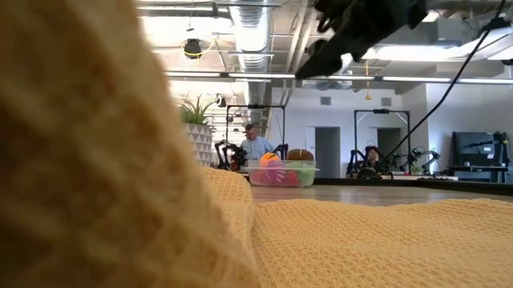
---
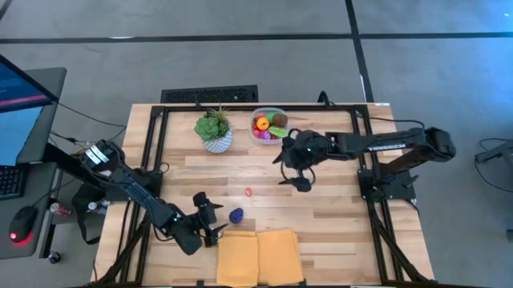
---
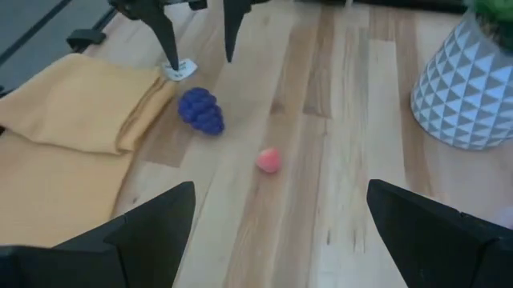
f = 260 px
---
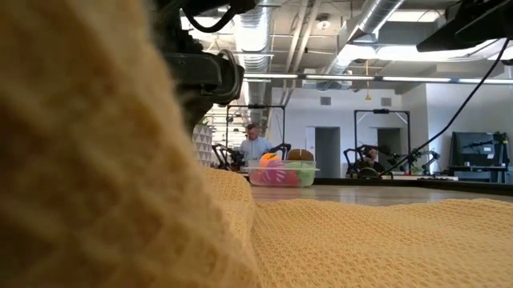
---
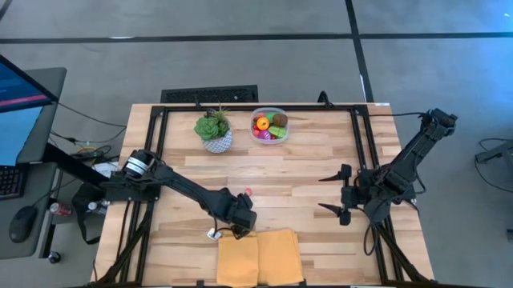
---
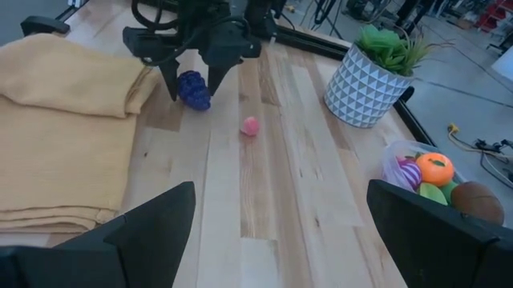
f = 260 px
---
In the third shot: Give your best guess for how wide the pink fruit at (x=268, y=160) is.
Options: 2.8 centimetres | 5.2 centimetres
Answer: 2.8 centimetres
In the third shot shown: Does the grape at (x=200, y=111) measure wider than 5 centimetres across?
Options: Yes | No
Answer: Yes
